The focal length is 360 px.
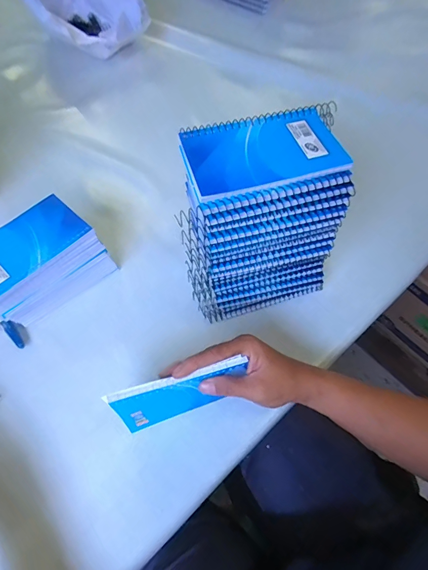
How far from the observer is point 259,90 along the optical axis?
2.256 feet

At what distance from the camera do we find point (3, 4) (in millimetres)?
843

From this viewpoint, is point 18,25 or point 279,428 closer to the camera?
point 279,428

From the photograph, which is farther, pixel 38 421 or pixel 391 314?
pixel 391 314

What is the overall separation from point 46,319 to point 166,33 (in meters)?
0.66

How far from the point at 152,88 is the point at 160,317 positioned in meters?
0.50

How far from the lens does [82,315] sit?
1.474 feet

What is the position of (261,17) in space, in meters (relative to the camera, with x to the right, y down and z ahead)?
(0.109, -0.611, 0.822)

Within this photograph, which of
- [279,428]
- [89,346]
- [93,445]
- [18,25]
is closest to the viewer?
[93,445]

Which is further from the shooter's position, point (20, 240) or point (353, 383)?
point (20, 240)

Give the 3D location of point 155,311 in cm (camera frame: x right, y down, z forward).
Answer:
(-7.3, 3.2, 44.7)

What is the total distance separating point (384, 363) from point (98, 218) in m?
1.04

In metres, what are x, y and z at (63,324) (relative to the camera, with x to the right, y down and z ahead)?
(-0.184, 0.048, 0.442)

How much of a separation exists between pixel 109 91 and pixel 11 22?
0.37 m

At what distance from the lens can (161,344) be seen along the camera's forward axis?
0.43m

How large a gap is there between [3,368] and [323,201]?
15.25 inches

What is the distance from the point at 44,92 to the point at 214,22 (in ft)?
1.65

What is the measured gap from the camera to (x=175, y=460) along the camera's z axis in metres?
0.37

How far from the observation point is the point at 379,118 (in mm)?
619

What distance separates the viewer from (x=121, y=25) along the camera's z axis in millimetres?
693

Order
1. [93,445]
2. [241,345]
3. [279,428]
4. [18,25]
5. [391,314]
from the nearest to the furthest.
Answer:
[241,345] < [93,445] < [279,428] < [18,25] < [391,314]

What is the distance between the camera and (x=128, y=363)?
1.372ft

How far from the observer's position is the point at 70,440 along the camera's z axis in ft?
1.24
